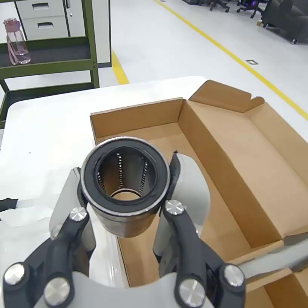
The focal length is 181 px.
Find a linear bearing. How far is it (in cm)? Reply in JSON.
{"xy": [122, 206], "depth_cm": 10.0}
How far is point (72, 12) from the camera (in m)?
1.372
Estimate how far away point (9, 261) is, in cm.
27.4
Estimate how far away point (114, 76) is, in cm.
164.2
